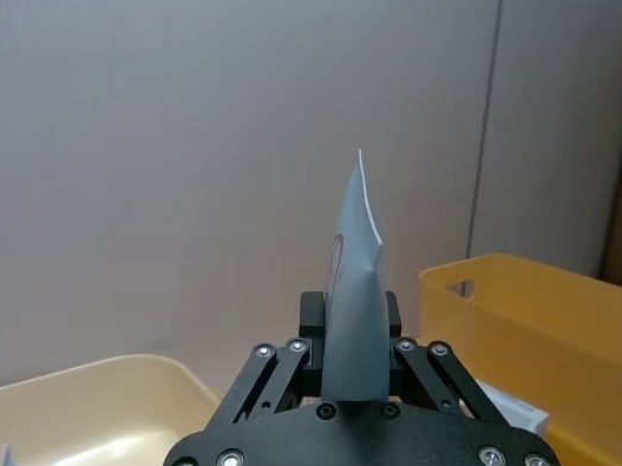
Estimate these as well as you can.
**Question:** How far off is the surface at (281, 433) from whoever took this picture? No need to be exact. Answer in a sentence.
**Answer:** The surface at (281, 433) is at a depth of 0.13 m.

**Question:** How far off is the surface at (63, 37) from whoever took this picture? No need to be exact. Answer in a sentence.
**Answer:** The surface at (63, 37) is at a depth of 0.33 m.

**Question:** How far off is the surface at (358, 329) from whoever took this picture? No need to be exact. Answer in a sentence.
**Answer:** The surface at (358, 329) is at a depth of 0.14 m.

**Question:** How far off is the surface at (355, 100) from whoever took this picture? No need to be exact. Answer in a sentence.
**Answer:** The surface at (355, 100) is at a depth of 0.49 m.

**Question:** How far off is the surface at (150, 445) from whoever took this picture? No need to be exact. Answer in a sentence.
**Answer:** The surface at (150, 445) is at a depth of 0.42 m.

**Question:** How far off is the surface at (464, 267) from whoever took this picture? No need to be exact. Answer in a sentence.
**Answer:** The surface at (464, 267) is at a depth of 0.62 m.

